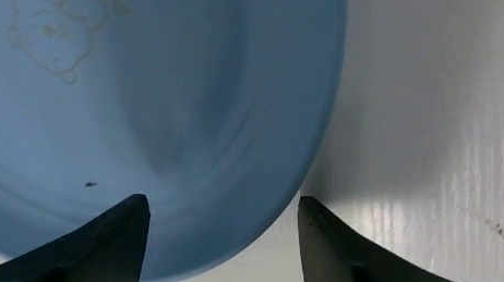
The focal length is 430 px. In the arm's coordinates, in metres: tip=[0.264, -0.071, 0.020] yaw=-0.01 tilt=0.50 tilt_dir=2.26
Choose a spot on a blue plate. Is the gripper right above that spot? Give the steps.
Blue plate: at (153, 57)
Where the gripper would land: (222, 207)
Offset right in the image ≈ -0.026 m
Offset up in the image ≈ 0.048 m
Image right, in the arm's axes = (cos(yaw), sin(yaw)) = (cos(-0.01), sin(-0.01)) = (1.000, -0.010)
Image up, in the arm's axes = (-sin(yaw), cos(yaw)) = (0.010, 1.000)
Move = offset right × image right + offset up × image up = -0.026 × (1.000, -0.010) + 0.048 × (0.010, 1.000) = (-0.026, 0.048) m
Goal = tip + move = (0.264, -0.071) + (-0.026, 0.048) = (0.238, -0.023) m
Length of the move = √((-0.026)² + 0.048²) = 0.055 m
Lined up (within 0.02 m)? 0.055 ≥ 0.02, so no
